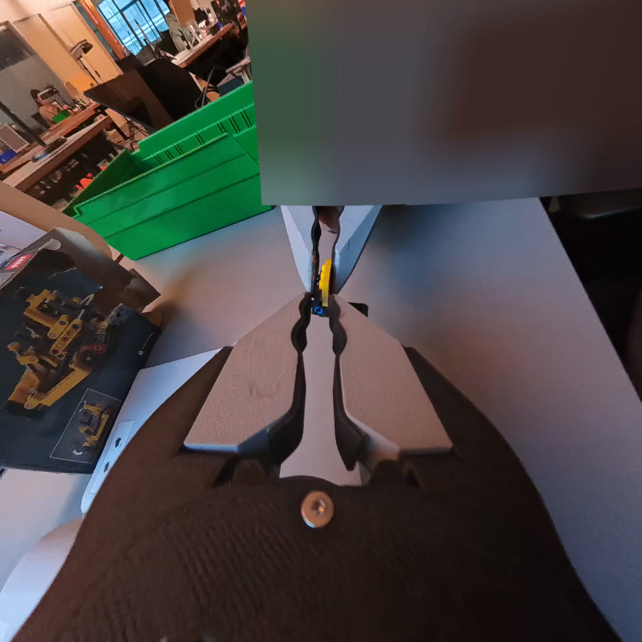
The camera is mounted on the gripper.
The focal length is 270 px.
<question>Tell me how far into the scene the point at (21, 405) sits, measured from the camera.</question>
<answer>Looking through the camera, the point at (21, 405) is about 0.186 m away.</answer>
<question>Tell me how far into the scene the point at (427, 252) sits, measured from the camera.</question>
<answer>Looking through the camera, the point at (427, 252) is about 0.229 m away.</answer>
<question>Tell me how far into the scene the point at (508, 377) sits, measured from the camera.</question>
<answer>Looking through the camera, the point at (508, 377) is about 0.154 m away.</answer>
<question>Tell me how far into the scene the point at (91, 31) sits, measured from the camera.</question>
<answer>Looking through the camera, the point at (91, 31) is about 4.698 m away.</answer>
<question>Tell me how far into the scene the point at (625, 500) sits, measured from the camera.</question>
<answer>Looking through the camera, the point at (625, 500) is about 0.113 m away.</answer>
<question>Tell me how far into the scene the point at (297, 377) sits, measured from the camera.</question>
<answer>Looking through the camera, the point at (297, 377) is about 0.083 m away.</answer>
